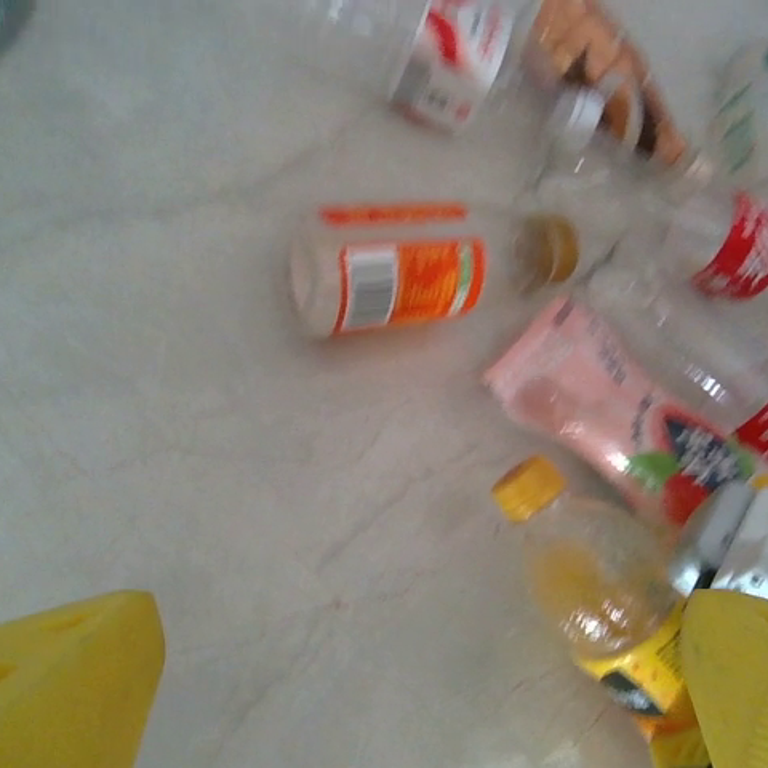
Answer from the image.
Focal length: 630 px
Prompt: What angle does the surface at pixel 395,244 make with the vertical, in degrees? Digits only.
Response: 85

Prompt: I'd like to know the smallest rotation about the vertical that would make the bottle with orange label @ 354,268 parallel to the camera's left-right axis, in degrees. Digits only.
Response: 26

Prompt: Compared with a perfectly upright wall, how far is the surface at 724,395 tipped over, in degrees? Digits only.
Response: 41

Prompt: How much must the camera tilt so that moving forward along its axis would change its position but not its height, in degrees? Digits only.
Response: 65

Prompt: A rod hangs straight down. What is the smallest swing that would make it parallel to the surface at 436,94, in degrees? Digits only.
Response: 2

